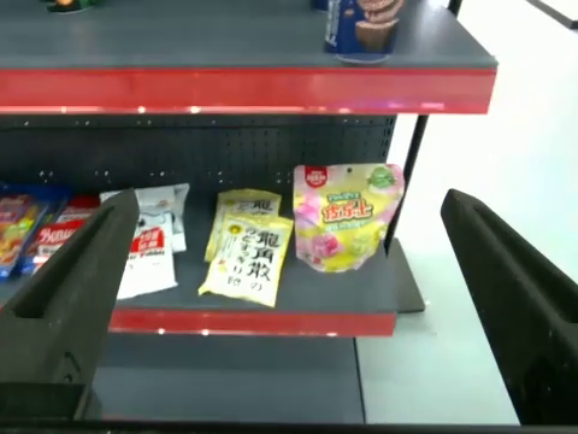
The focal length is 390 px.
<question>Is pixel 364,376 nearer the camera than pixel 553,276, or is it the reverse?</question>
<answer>pixel 553,276</answer>
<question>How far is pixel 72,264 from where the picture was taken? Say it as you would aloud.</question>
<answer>four inches</answer>
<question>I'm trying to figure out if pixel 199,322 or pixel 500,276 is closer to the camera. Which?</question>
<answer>pixel 500,276</answer>
